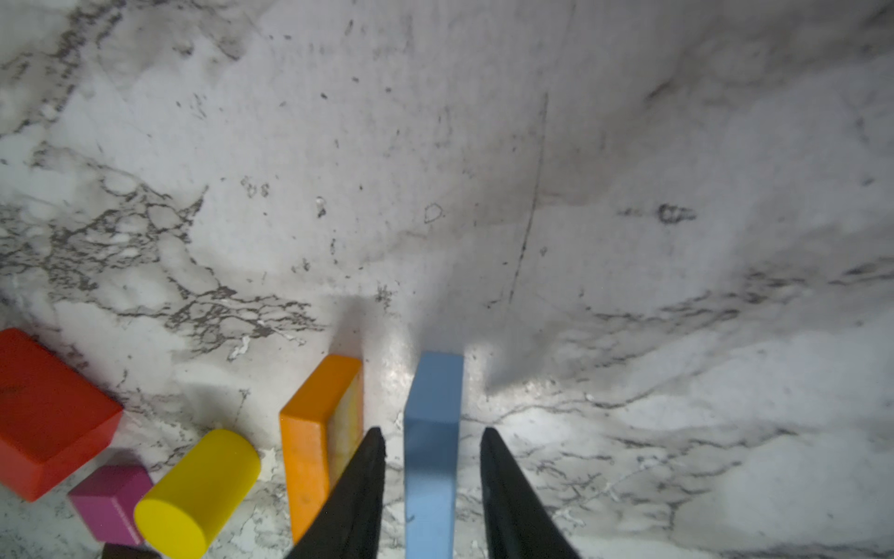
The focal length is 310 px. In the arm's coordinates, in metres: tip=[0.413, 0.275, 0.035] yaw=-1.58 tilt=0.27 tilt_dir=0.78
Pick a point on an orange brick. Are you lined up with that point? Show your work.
Orange brick: pixel (319, 425)
Where the gripper would land: (431, 447)
Error right in the image ≈ -0.029 m
Error up in the image ≈ 0.011 m
Image right, in the arm's axes = (cos(yaw), sin(yaw)) = (cos(-1.58), sin(-1.58)) = (-0.009, -1.000)
Image up, in the arm's axes = (-sin(yaw), cos(yaw)) = (1.000, -0.009)
Move = error right × image right + error up × image up = -0.029 × (-0.009, -1.000) + 0.011 × (1.000, -0.009) = (0.011, 0.029) m
Goal = tip + move = (0.413, 0.275) + (0.011, 0.029) = (0.424, 0.304) m
Distance to move = √(0.011² + 0.029²) = 0.031 m
Lined up (within 0.02 m)? 0.031 ≥ 0.02, so no
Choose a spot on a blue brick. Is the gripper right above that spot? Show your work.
Blue brick: pixel (433, 387)
Where the gripper would land: (431, 447)
Error right in the image ≈ 0.001 m
Error up in the image ≈ 0.018 m
Image right, in the arm's axes = (cos(yaw), sin(yaw)) = (cos(-1.58), sin(-1.58)) = (-0.009, -1.000)
Image up, in the arm's axes = (-sin(yaw), cos(yaw)) = (1.000, -0.009)
Move = error right × image right + error up × image up = 0.001 × (-0.009, -1.000) + 0.018 × (1.000, -0.009) = (0.018, -0.001) m
Goal = tip + move = (0.413, 0.275) + (0.018, -0.001) = (0.431, 0.274) m
Distance to move = √(0.018² + (-0.001)²) = 0.018 m
Lined up (within 0.02 m)? 0.018 < 0.02, so yes
